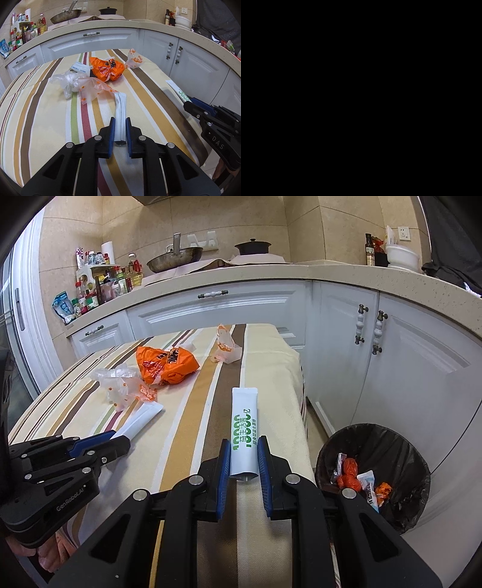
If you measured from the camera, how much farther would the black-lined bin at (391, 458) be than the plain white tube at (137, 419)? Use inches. about 5.7 inches
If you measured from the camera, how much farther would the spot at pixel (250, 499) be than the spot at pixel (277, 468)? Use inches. about 0.9 inches
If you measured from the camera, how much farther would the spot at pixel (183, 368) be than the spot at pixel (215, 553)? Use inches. about 5.8 inches
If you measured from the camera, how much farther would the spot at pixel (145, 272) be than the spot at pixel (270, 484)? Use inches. about 28.5 inches
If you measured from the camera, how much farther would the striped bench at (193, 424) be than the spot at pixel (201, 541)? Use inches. about 3.5 inches
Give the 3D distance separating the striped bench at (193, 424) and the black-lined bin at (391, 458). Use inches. about 17.3 inches
